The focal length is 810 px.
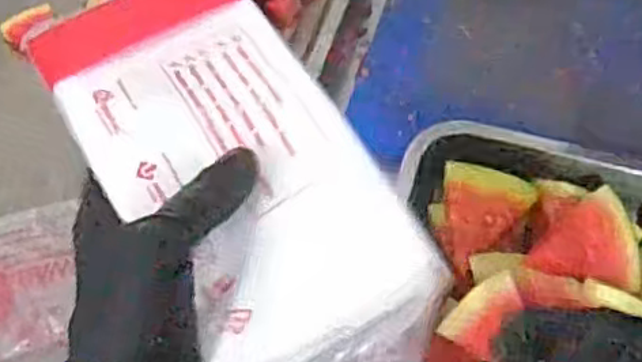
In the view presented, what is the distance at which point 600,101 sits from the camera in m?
0.653

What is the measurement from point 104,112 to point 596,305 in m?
0.324

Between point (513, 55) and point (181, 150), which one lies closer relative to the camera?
point (181, 150)

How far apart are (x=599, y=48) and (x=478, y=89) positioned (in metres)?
0.101

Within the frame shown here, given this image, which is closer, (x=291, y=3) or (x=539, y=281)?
(x=539, y=281)

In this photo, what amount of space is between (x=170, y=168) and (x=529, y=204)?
1.015 feet

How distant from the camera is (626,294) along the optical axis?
0.505 meters

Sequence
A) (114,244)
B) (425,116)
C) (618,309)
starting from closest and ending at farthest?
1. (114,244)
2. (618,309)
3. (425,116)

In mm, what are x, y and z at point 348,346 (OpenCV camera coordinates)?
(11, 65, 320)

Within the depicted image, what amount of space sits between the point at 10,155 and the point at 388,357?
1.487ft

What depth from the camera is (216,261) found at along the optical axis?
0.332m

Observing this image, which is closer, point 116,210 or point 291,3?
point 116,210

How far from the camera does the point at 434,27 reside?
68.3cm

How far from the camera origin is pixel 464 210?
1.856 feet

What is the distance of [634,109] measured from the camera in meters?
0.647

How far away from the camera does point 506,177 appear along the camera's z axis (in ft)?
1.883

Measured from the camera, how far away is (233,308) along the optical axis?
1.061 feet

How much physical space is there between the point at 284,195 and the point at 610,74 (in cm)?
40.8

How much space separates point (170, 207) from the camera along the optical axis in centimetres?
32.6

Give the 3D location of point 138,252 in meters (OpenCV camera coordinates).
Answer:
(-0.074, 0.029, 0.323)

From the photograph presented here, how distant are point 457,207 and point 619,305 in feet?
0.403

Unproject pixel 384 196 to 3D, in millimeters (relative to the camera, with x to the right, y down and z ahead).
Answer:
(26, 6, 334)

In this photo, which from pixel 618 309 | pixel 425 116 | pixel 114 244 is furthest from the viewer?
pixel 425 116
